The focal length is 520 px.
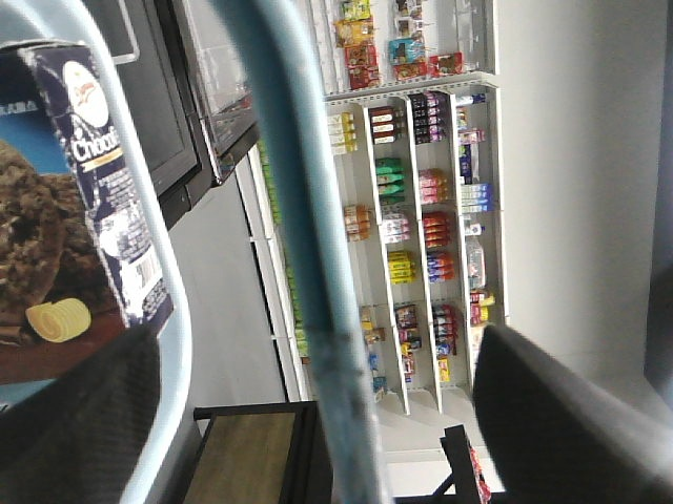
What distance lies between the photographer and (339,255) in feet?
0.260

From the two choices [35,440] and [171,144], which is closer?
[35,440]

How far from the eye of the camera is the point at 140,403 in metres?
0.090

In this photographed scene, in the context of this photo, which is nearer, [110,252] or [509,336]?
[509,336]

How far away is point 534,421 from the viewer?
8.2 cm

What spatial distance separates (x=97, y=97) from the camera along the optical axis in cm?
20.2

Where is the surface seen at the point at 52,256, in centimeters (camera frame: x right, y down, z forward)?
(-10.1, 1.0, 19.5)

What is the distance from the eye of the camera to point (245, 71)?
0.073m

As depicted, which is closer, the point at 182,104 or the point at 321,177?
the point at 321,177

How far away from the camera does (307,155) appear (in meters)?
0.075

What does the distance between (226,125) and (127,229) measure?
75.4cm

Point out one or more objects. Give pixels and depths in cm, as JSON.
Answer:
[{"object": "cookies", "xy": [64, 210], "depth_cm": 19.1}, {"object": "basket", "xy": [181, 338], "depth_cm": 27.6}]

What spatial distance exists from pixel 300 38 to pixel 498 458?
0.265 ft

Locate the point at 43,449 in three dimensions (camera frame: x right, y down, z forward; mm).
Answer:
(-37, 29, 69)

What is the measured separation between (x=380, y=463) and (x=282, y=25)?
75 mm

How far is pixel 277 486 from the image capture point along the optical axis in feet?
6.924

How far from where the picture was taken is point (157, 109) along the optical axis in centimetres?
65.4
